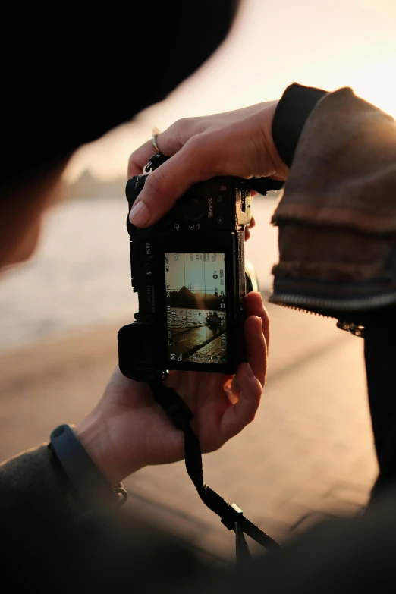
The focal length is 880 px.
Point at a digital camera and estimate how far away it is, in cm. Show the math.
Position in the image: (188, 281)
Opposite edges: (173, 368), (209, 180)
Size in the image = √((209 − 173)² + (368 − 180)²) = 191 px
Real size ≈ 11.8 cm
Distance = focal length × real size / size in the image = 880 × 11.8 / 191 = 54.4 cm
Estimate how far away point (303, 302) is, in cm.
41.0
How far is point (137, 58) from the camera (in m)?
0.456
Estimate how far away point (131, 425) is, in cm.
55.6
